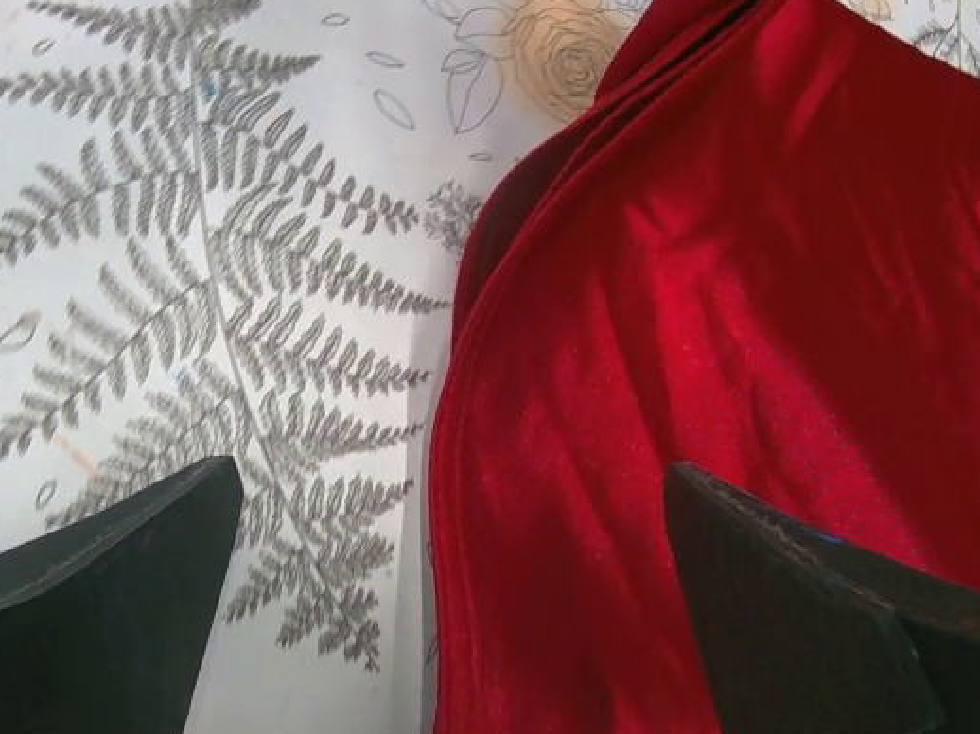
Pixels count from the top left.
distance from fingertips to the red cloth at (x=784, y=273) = 12.5 centimetres.
